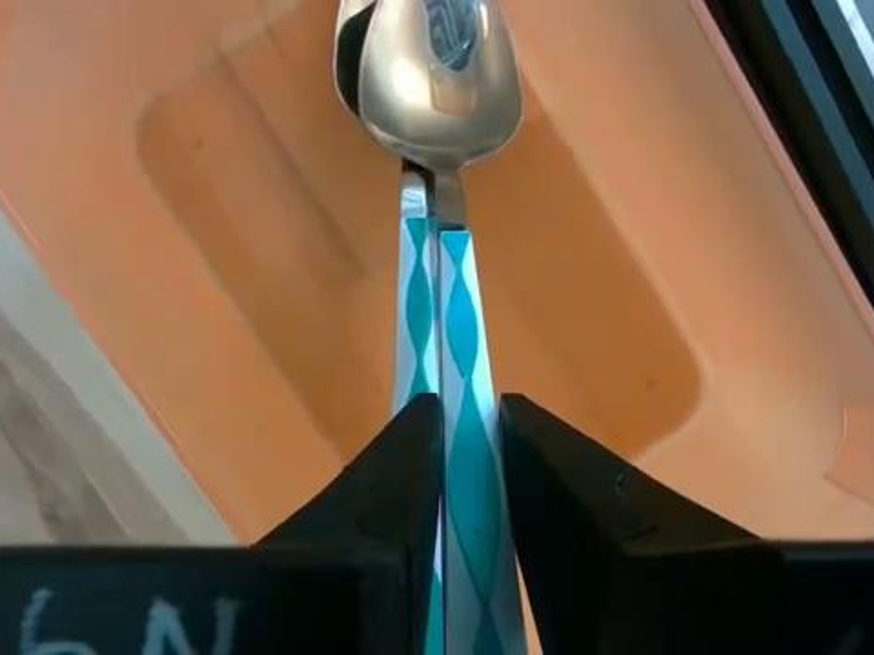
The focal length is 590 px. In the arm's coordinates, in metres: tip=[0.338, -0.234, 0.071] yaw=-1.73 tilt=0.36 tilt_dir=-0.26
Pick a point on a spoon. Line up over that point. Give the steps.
Spoon: pixel (432, 110)
Going straight down, the gripper lands at: (481, 423)
Error right in the picture ≈ -0.008 m
Error up in the picture ≈ 0.067 m
Picture right, in the arm's axes = (cos(yaw), sin(yaw)) = (cos(-1.73), sin(-1.73)) = (-0.159, -0.987)
Picture up, in the arm's axes = (-sin(yaw), cos(yaw)) = (0.987, -0.159)
Move = error right × picture right + error up × picture up = -0.008 × (-0.159, -0.987) + 0.067 × (0.987, -0.159) = (0.067, -0.003) m
Goal = tip + move = (0.338, -0.234) + (0.067, -0.003) = (0.405, -0.237) m
Distance to move = √(0.067² + (-0.003)²) = 0.067 m
Lined up before moving (within 0.02 m)? 0.067 ≥ 0.02, so no
